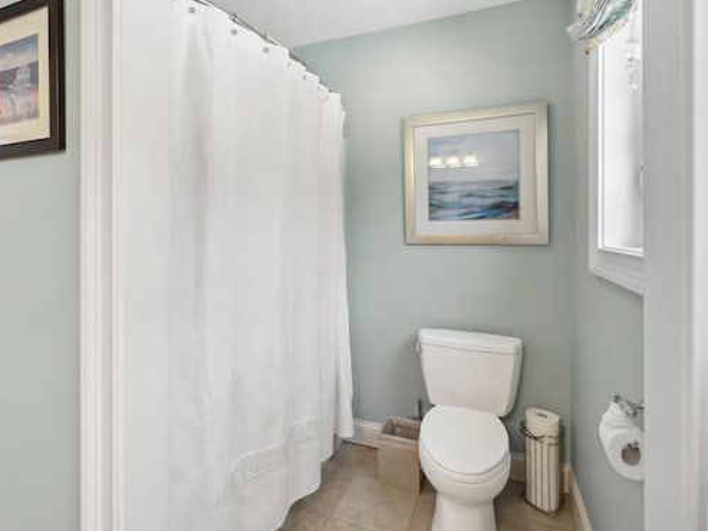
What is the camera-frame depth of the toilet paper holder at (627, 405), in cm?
81.9
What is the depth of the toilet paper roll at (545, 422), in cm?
165.5
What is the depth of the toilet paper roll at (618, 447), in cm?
79.8
